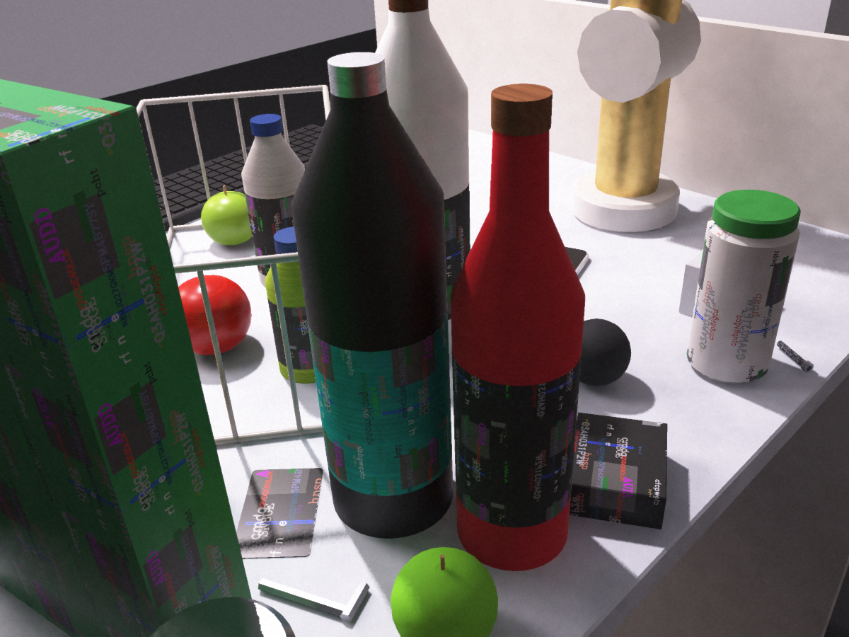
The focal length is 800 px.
Input: what depth is the ball located at 603,352 at
(1) 296 mm
(2) 61 mm
(3) 650 mm
(4) 134 mm
Output: 3
Input: By how much does the camera's distance to the bolt located at 796,357 exceed its distance to the bottle located at 376,308?
(1) 476 mm
(2) 245 mm
Output: 2
Input: i need the depth for the box located at 620,470
(1) 289 mm
(2) 555 mm
(3) 1064 mm
(4) 2041 mm
Output: 2
Input: is the spot at 775,583 behind the spot at 124,458 depth-wise
(1) No
(2) Yes
Output: 2
Input: Okay, the spot at 661,351 versus the spot at 114,584: which one's closer to the camera?
(1) the spot at 114,584
(2) the spot at 661,351
Output: 1
Input: In this picture, how far from the camera is the spot at 0,541?
(1) 886 mm
(2) 260 mm
(3) 480 mm
(4) 1635 mm
Output: 3
Input: quick check: the spot at 158,438 or the spot at 422,352 closer to cam?
(1) the spot at 158,438
(2) the spot at 422,352
Output: 1
